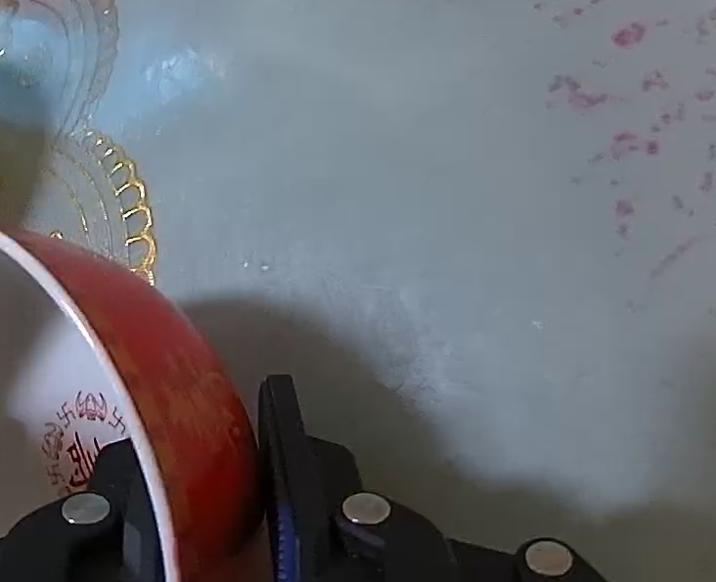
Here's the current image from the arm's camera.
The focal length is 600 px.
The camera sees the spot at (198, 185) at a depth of 17.0 cm.
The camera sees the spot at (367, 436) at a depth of 13.9 cm.
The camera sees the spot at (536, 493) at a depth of 12.5 cm.
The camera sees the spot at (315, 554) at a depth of 7.9 cm.
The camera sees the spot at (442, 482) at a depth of 13.1 cm.
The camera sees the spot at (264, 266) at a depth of 15.7 cm.
